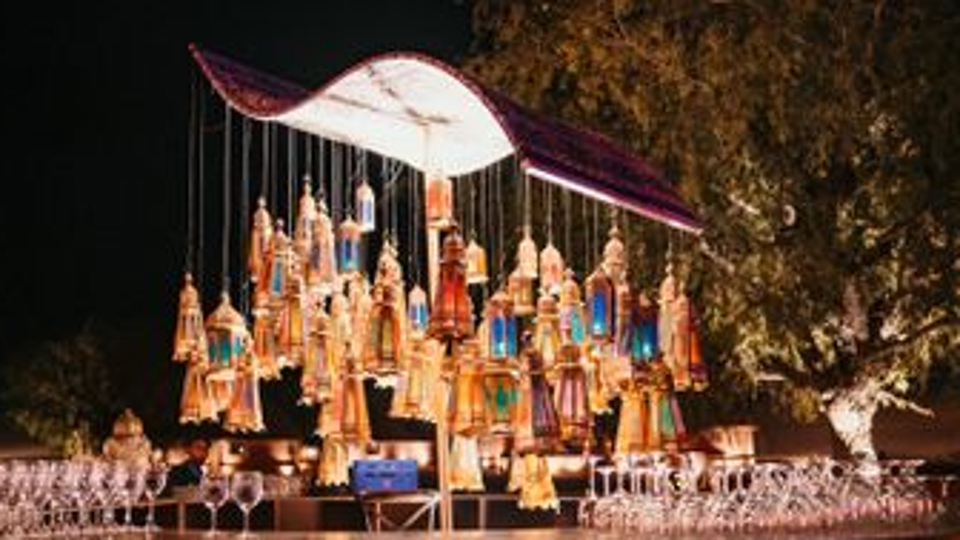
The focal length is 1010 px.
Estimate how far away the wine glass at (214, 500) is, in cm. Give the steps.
Edges: (214, 476), (214, 531)
True size ≈ 26.8 cm
Size in the image = 531 - 476 = 55 px
Depth = focal length × true size / size in the image = 1010 × 26.8 / 55 = 492.1 cm
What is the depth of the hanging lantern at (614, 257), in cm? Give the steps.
Edges: (614, 225), (614, 280)
True size ≈ 37.7 cm
Size in the image = 280 - 225 = 55 px
Depth = focal length × true size / size in the image = 1010 × 37.7 / 55 = 692.3 cm
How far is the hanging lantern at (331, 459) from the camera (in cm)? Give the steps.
Edges: (337, 437), (330, 487)
True size ≈ 37.8 cm
Size in the image = √((337 - 330)² + (487 - 437)²) = 50 px
Depth = focal length × true size / size in the image = 1010 × 37.8 / 50 = 763.6 cm
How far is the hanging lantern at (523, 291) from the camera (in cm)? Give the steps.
Edges: (519, 271), (519, 316)
True size ≈ 34.5 cm
Size in the image = 316 - 271 = 45 px
Depth = focal length × true size / size in the image = 1010 × 34.5 / 45 = 774.3 cm
